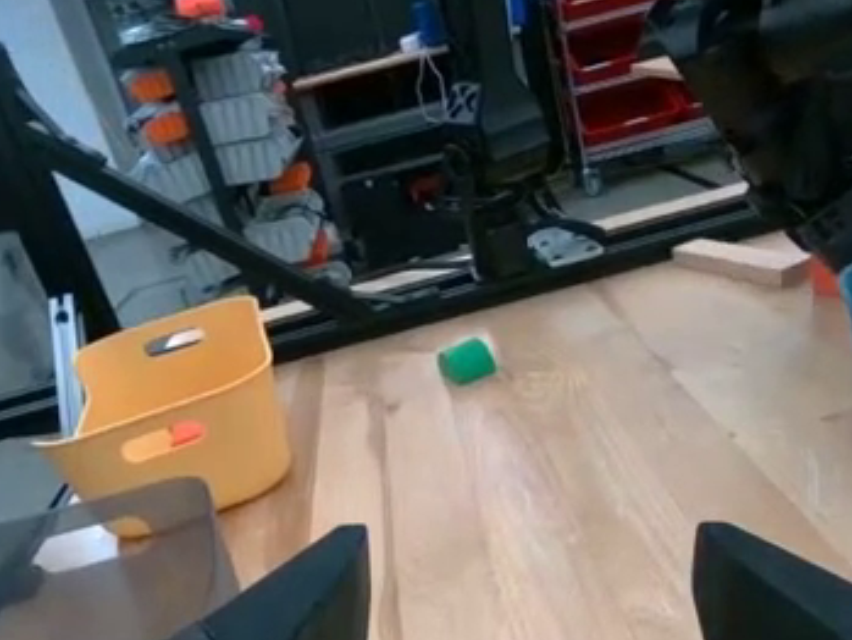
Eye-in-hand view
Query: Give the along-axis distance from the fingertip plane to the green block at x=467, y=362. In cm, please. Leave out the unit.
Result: 43.8
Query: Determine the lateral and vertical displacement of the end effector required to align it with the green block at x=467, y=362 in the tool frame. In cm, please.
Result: left: 0.1 and down: 10.3
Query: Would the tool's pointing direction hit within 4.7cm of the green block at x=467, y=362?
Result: no
